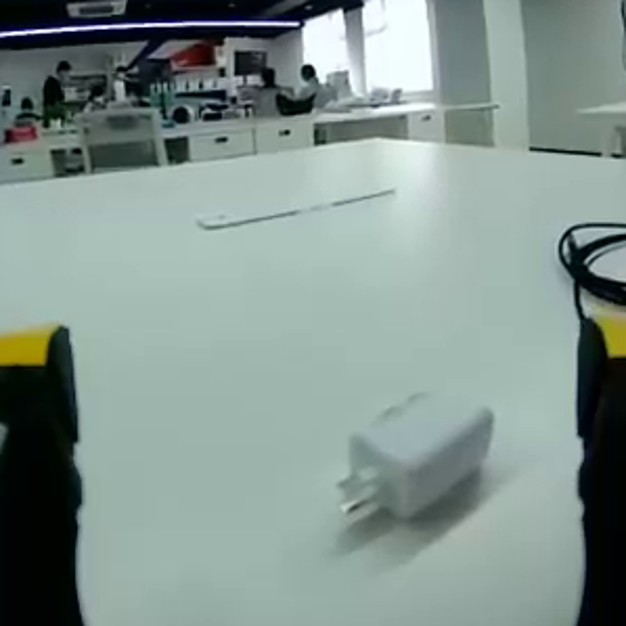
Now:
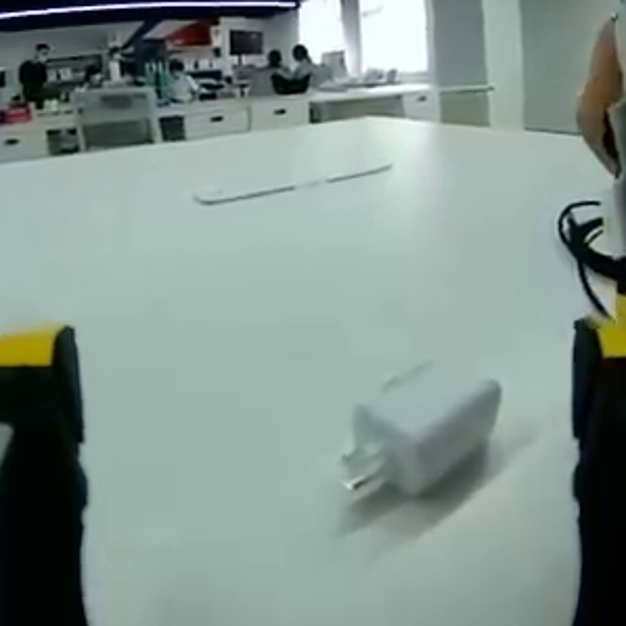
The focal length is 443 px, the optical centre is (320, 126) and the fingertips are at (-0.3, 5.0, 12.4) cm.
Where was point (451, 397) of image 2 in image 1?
[446, 425]
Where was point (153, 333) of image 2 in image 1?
[154, 354]
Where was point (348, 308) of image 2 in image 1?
[348, 335]
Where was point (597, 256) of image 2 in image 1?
[595, 278]
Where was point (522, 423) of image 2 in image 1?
[515, 449]
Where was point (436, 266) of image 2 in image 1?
[437, 292]
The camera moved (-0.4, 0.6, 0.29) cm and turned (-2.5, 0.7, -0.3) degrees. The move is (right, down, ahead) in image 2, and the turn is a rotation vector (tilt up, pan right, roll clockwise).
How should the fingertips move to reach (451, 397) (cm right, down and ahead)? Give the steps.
Same point in image 1: (446, 425)
Lens distortion: noticeable, but triangulation still works here
Corrected for the turn = (446, 425) rotated by (2.5, -0.7, 0.3) degrees = (435, 397)
Shift in x = 435 - 451 = -16 px
Pixels from centre = 435 - 320 = 115 px
Depth = (focal length · move right - pixels from centre · move ahead) / shift = (443 · (-0.4) - 115 · 0.29) / (-16) = (-177.2 - 33.35) / (-16) = -210.55 / (-16) = 13.2 cm
Right of the camera ≈ 4.7 cm
Down from the camera ≈ 9.8 cm
Offset = (right, down, depth) - fingertips = (4.7, 9.8, 13.2) - (-0.3, 5.0, 12.4) = (5.0, 4.8, 0.8) cm
Between the fingers? no
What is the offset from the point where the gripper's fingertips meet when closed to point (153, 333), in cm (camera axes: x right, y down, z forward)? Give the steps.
Same point in image 1: (154, 354)
Lens distortion: too large to triangulate
Estimated depth ≈ 24.1 cm
Right of the camera ≈ -10.5 cm
Down from the camera ≈ 13.0 cm
Offset = (right, down, depth) - fingertips = (-10.5, 13.0, 24.1) - (-0.3, 5.0, 12.4) = (-10.2, 8.0, 11.7) cm
Between the fingers? no
